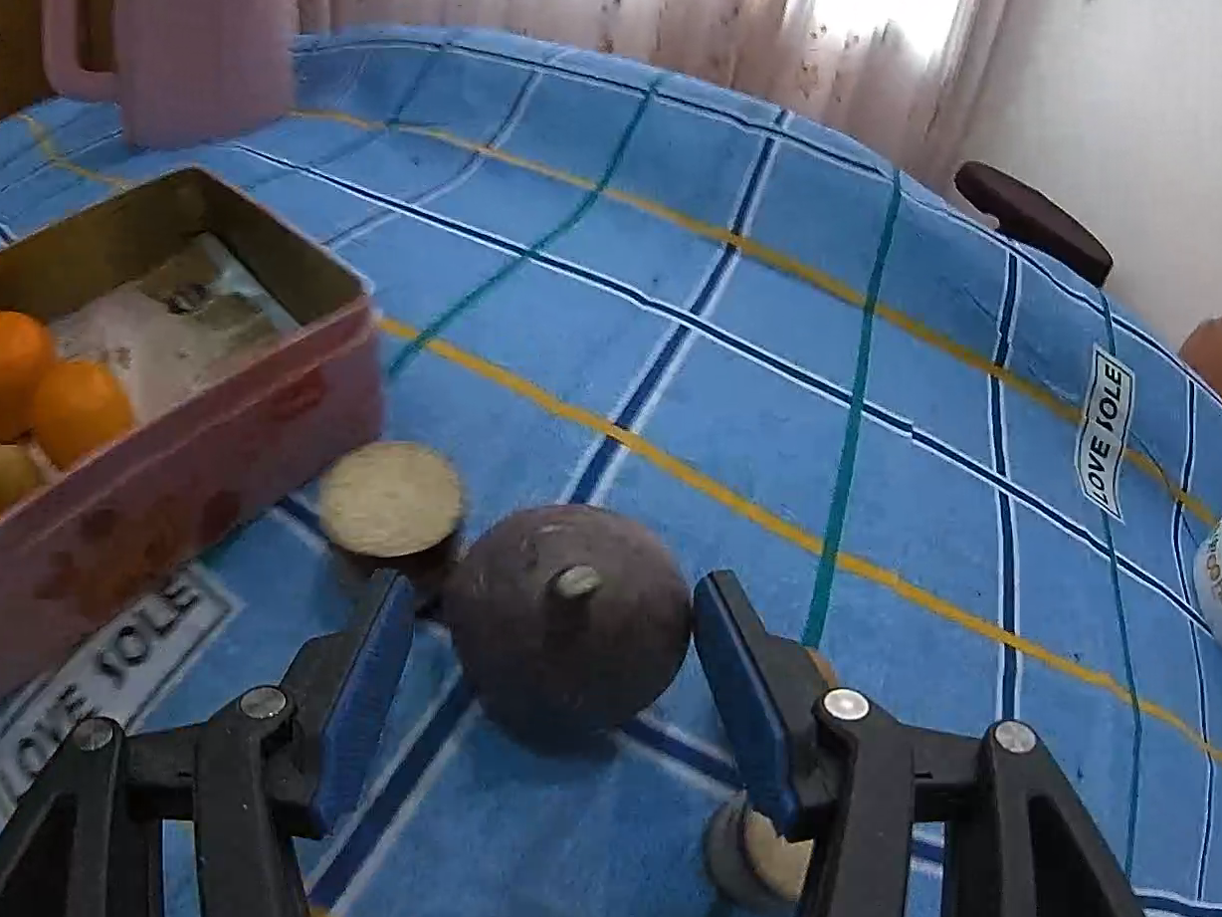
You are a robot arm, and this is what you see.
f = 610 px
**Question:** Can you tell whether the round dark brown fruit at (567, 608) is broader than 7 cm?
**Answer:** No

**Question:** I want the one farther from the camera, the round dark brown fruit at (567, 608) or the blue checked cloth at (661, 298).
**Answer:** The blue checked cloth

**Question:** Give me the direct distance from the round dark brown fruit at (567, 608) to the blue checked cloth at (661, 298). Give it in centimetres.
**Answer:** 18.3 cm

